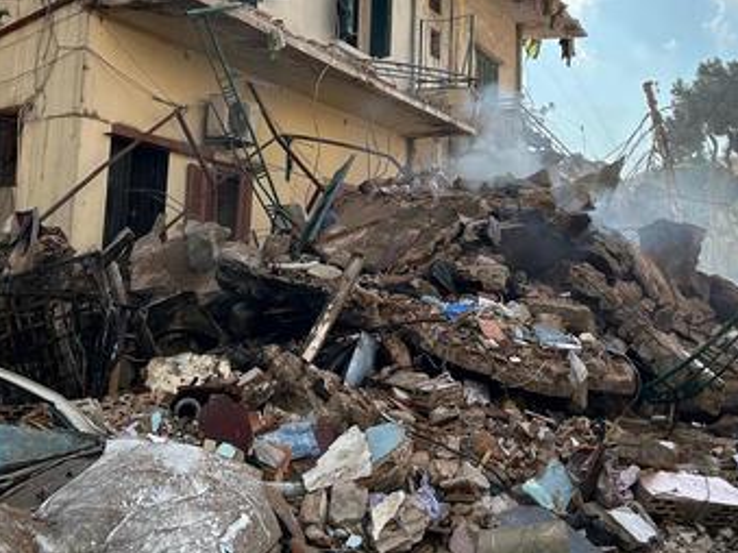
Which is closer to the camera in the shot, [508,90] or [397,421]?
[397,421]

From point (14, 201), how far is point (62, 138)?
39.2 inches

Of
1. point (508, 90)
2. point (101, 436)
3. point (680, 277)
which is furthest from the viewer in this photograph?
point (508, 90)

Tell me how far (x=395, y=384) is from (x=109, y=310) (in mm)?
2606

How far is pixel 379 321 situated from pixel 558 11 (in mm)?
14924

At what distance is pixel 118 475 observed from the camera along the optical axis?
3.42 m

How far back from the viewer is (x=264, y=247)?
9885mm

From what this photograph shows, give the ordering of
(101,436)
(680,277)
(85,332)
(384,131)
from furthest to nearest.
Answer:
1. (384,131)
2. (680,277)
3. (85,332)
4. (101,436)

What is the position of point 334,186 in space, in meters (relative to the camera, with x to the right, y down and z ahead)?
(-0.40, -1.08, 11.13)

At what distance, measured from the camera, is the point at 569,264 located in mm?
10764

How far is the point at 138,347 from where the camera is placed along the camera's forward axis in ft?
27.6

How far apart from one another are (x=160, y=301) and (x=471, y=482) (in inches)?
155

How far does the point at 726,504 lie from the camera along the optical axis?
606 cm

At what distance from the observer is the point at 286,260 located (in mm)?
9202

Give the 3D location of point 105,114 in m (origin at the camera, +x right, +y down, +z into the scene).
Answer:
(-3.03, -1.89, 11.11)

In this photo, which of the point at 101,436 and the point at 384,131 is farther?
the point at 384,131

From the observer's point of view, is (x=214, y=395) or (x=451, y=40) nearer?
(x=214, y=395)

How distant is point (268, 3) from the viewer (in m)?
13.0

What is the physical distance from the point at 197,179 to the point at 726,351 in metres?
7.12

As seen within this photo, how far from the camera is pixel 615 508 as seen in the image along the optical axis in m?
5.93

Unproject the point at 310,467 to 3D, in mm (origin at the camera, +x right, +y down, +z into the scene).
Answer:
(-357, 1193, 5898)

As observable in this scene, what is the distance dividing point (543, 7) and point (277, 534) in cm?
1857

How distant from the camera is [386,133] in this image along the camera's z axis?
16650 mm
